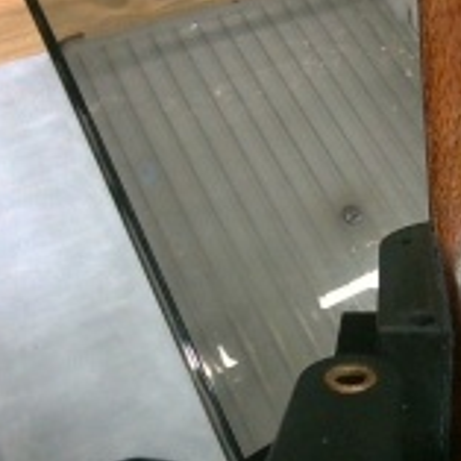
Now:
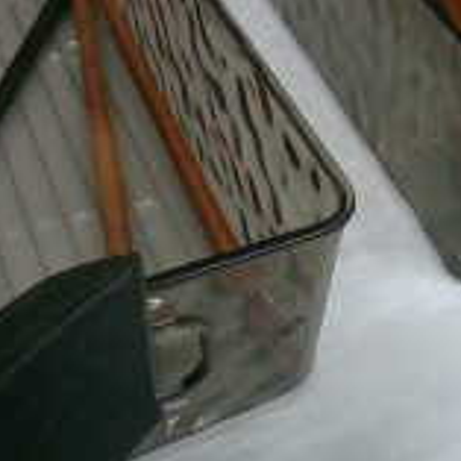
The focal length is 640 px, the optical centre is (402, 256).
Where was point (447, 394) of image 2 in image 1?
out of view
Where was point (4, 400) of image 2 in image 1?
on the gripper
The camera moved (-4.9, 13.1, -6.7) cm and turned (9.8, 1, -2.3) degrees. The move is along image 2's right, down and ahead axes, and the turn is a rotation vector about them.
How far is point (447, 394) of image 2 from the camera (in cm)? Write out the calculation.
Same point in image 1: out of view, so can't triangulate
Depth ≈ 19.8 cm
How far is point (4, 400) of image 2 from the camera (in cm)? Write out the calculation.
Same point in image 1: it moves with the camera, so can't triangulate
Depth ≈ 6.0 cm
